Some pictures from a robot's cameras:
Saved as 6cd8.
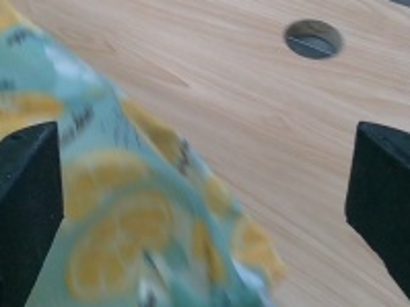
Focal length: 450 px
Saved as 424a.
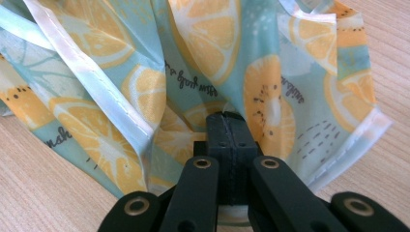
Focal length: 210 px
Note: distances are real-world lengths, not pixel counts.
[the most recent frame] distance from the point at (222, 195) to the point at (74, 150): 7.7 centimeters
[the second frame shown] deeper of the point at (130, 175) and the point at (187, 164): the point at (130, 175)
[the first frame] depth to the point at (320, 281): 27.0 centimeters
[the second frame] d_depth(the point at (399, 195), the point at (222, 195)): 2.2 centimeters
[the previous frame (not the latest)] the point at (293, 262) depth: 27.5 centimeters
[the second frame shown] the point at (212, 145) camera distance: 8.0 centimeters
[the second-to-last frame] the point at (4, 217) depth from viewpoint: 6.8 centimeters
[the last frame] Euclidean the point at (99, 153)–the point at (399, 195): 14.8 centimeters
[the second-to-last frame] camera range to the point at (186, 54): 36.8 centimeters
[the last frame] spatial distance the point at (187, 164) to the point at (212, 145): 1.4 centimeters
